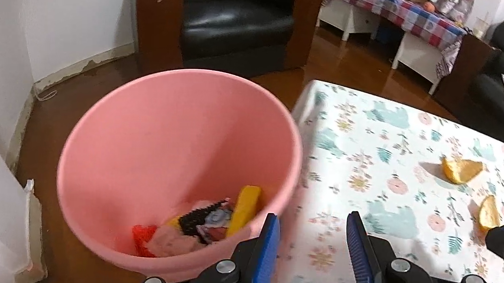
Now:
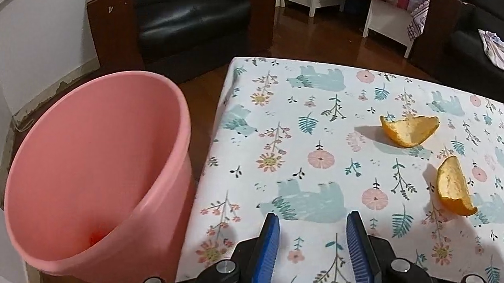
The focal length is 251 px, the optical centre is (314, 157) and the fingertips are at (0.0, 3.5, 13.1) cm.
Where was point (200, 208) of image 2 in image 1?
[309, 217]
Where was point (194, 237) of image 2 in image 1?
[306, 242]
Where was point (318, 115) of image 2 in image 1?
[391, 147]
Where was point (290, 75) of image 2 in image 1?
[365, 108]
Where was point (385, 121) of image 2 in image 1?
[445, 161]
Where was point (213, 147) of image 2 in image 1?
[311, 164]
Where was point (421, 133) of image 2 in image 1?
[468, 173]
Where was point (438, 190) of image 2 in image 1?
[479, 221]
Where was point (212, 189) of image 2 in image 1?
[317, 201]
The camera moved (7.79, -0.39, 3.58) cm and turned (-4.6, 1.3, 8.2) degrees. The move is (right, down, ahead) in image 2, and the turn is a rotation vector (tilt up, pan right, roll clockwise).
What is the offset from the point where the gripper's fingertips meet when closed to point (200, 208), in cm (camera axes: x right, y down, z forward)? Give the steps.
Same point in image 1: (309, 217)
Lens distortion: too large to triangulate
Depth by eye ≈ 16.3 cm
Right of the camera ≈ -8.1 cm
Down from the camera ≈ 3.6 cm
Offset = (right, down, depth) − fingertips = (-8.1, 3.6, 16.3) − (0.0, 3.5, 13.1) = (-8.1, 0.1, 3.2) cm
Between the fingers? no
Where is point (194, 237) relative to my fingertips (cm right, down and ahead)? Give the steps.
Same point in image 1: (306, 242)
Lens distortion: too large to triangulate
Depth by eye ≈ 14.8 cm
Right of the camera ≈ -8.1 cm
Down from the camera ≈ 5.4 cm
Offset = (right, down, depth) − fingertips = (-8.1, 5.4, 14.8) − (0.0, 3.5, 13.1) = (-8.1, 1.9, 1.7) cm
Between the fingers? no
